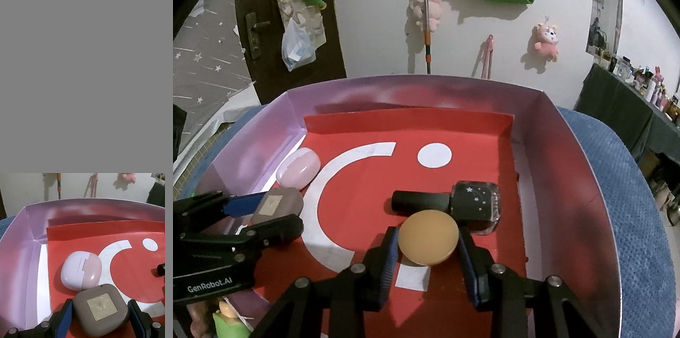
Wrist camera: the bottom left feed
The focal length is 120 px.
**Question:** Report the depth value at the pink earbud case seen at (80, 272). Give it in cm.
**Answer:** Approximately 12.5 centimeters.

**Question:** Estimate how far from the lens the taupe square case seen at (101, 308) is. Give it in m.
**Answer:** Maybe 0.103 meters.

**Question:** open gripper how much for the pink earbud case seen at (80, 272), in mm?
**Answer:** Probably around 45 millimeters.

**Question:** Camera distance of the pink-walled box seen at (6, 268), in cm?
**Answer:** Depth: 9.2 centimeters.

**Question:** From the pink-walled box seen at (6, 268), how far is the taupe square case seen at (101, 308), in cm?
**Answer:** Around 10.4 centimeters, point to point.

